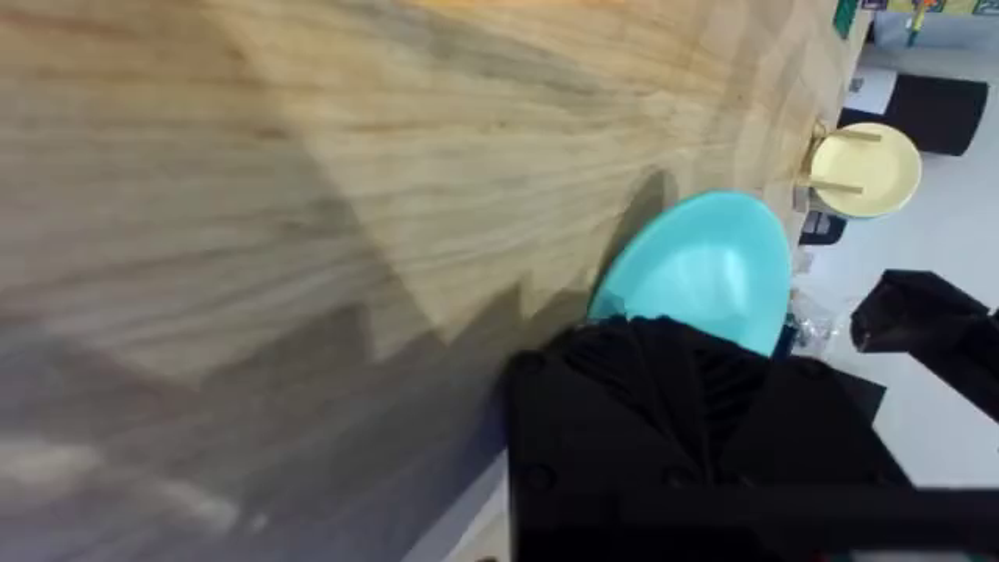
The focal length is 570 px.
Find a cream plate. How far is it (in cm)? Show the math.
Position in the image: (867, 169)
Edges: (867, 124), (867, 216)
Apparent size = 216 - 124 = 92 px
Real size ≈ 11.4 cm
Distance = focal length * real size / apparent size = 570 * 11.4 / 92 = 70.6 cm
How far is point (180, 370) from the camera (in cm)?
7.4
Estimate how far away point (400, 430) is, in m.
0.121
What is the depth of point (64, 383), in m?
0.062
